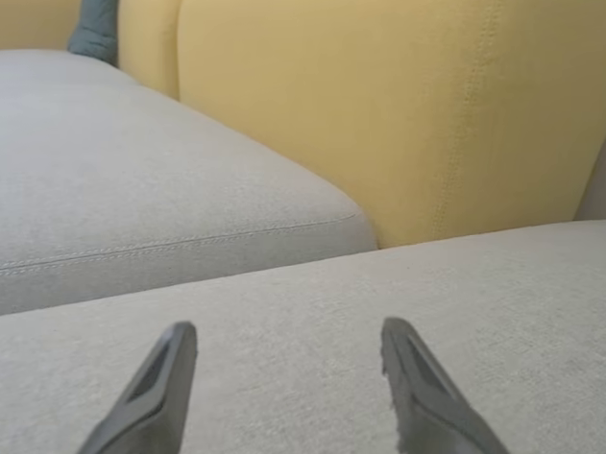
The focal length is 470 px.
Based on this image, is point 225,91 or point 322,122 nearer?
point 322,122

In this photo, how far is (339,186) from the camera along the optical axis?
744mm

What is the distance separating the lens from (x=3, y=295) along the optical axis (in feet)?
1.297

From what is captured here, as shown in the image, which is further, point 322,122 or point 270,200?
point 322,122

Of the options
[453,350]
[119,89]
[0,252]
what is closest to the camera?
[453,350]

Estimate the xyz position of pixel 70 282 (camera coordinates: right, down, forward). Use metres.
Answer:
(-0.216, 0.051, 0.423)

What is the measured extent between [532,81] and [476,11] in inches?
3.96

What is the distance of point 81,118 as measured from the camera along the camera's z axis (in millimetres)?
818

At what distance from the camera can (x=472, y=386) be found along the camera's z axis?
0.224m

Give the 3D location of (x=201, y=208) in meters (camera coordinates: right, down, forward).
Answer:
(-0.113, -0.020, 0.522)

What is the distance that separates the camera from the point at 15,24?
2.245 metres

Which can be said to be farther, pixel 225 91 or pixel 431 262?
pixel 225 91

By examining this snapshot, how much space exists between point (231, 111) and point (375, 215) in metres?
0.558

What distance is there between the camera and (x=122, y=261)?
0.449 meters

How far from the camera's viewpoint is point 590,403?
21.9 cm

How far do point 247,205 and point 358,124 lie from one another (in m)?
0.238

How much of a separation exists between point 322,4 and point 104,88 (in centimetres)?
70.7

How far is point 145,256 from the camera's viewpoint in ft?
1.510

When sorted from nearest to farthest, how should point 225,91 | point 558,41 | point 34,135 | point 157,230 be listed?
point 157,230, point 558,41, point 34,135, point 225,91

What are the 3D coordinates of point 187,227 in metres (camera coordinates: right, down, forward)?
(-0.122, 0.001, 0.496)

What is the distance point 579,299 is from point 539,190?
14.02 inches

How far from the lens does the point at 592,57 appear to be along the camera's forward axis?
59.7 centimetres

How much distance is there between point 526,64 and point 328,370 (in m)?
0.469
